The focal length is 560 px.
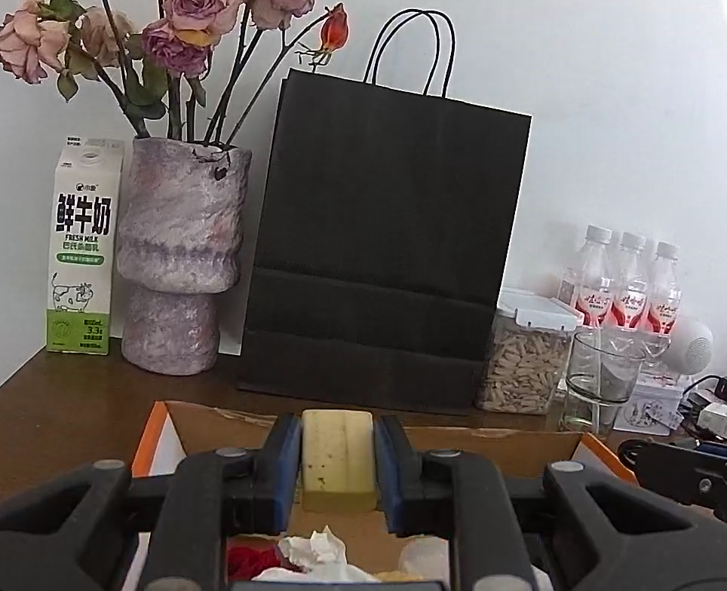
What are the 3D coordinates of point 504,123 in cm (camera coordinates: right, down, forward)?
(14.2, -17.2, 53.5)

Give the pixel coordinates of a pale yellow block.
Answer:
(335, 454)

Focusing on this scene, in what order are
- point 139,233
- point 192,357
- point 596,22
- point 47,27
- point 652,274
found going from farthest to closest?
point 652,274 > point 596,22 > point 192,357 > point 139,233 > point 47,27

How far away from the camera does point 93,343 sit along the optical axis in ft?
1.84

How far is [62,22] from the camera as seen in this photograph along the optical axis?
15.28 inches

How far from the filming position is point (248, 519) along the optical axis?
0.09 m

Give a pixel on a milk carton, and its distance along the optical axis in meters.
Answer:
(82, 255), 0.534 meters

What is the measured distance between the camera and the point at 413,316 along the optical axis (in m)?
0.57

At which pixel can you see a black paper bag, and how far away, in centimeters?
(382, 252), 56.0 centimeters

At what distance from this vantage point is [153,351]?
21.86 inches

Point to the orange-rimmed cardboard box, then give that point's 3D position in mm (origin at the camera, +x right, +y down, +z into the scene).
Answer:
(192,426), at (-114, 89, 361)

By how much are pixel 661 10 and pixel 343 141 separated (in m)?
0.51

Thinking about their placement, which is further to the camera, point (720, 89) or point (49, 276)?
point (720, 89)

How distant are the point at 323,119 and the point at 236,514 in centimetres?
48.8

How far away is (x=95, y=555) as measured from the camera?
0.07 m

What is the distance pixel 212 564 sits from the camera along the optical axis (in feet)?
0.21

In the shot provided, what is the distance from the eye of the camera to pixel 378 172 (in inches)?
21.52

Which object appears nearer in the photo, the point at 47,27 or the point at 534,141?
the point at 47,27

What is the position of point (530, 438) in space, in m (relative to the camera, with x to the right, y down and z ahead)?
(0.129, 0.110, 0.413)

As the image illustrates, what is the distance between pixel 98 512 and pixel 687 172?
0.82 metres

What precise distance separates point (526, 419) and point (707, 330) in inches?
12.90
